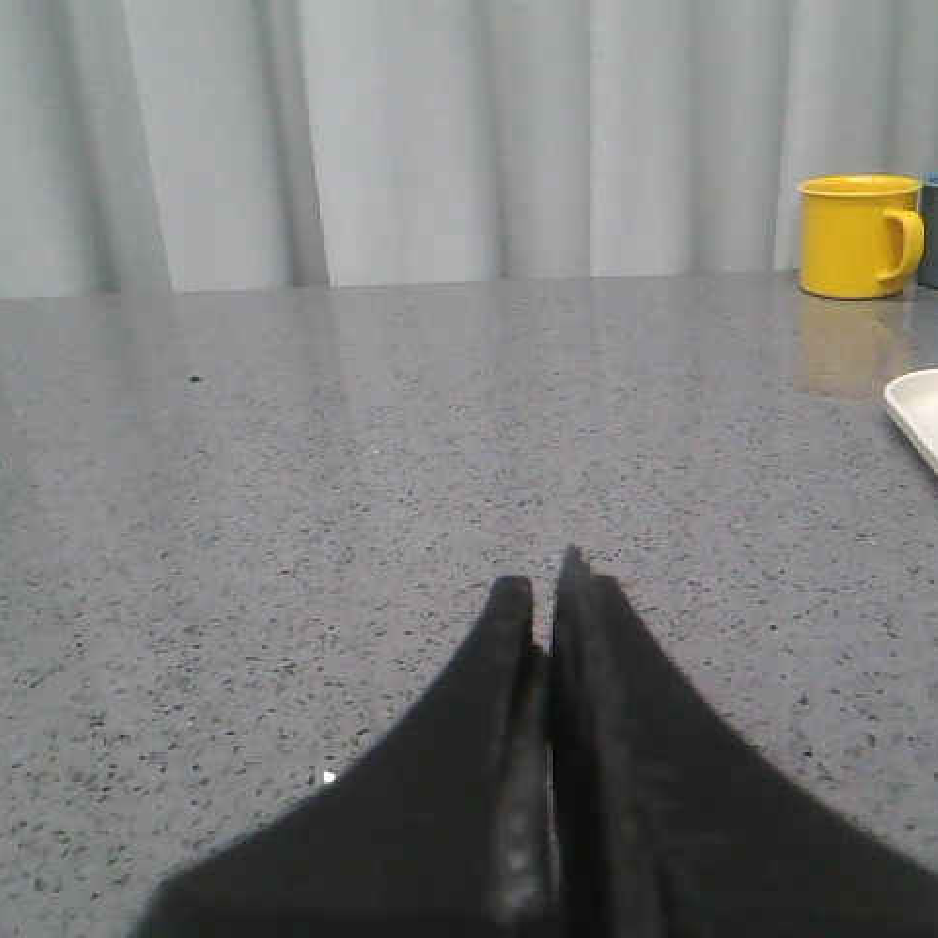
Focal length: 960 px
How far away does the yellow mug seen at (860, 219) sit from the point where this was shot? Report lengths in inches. Roughly 23.2 inches
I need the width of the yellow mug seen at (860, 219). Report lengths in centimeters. Roughly 7.4 centimeters
